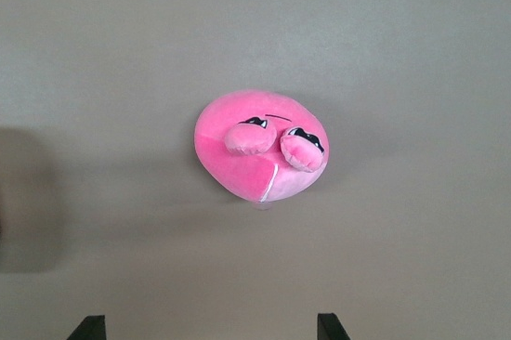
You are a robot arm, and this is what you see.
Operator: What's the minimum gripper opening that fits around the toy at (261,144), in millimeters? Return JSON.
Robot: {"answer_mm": 170}
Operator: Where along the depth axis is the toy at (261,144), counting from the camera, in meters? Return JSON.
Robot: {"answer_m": 0.384}
